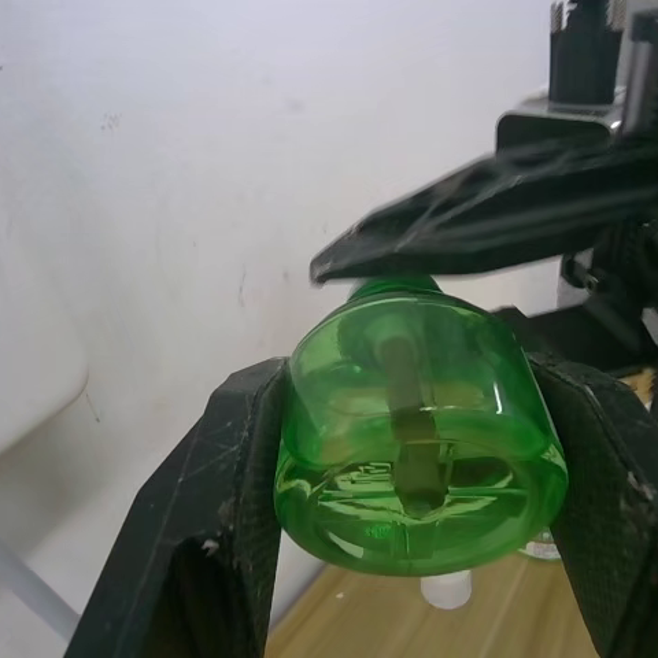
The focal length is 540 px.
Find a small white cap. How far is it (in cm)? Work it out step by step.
Location: (447, 592)
Edges: (423, 595), (470, 588)
Apparent size = √((470 - 423)² + (595 - 588)²) = 48 px
Real size ≈ 2.4 cm
Depth = focal length × real size / apparent size = 540 × 2.4 / 48 = 27.0 cm
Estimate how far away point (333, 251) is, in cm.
9.7
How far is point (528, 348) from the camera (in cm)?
8.9
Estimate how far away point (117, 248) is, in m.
0.176
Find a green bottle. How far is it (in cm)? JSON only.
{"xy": [422, 459], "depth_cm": 7.4}
